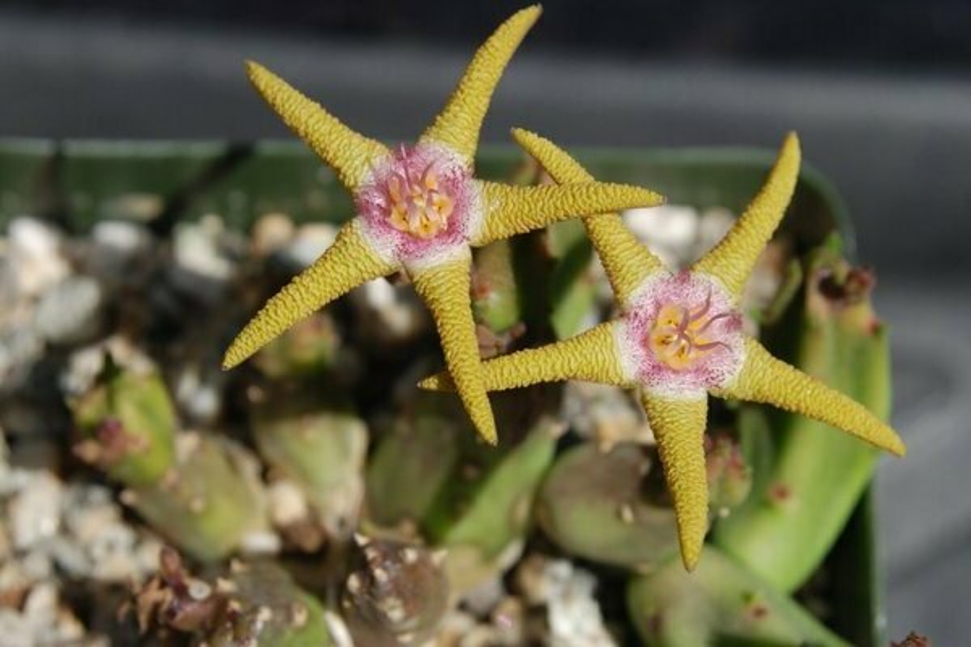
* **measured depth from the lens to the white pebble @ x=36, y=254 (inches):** 7
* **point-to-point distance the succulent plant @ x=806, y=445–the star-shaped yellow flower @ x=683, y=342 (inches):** 1
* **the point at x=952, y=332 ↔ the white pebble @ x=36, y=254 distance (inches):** 4
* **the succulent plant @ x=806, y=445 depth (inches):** 6
